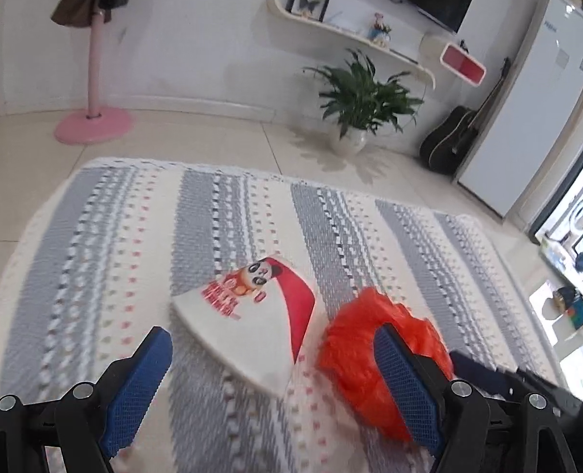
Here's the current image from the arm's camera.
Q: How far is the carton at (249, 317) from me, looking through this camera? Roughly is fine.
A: Looks like 0.17 m.
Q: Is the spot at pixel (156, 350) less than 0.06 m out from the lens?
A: no
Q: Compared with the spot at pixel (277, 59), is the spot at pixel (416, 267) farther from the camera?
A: no
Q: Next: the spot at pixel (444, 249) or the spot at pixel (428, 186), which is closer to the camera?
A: Looks like the spot at pixel (444, 249).
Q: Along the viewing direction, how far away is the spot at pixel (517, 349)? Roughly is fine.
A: Depth: 0.28 m.
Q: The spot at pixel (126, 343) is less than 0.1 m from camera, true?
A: no
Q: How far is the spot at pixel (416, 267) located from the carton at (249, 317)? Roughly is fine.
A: About 0.22 m apart.
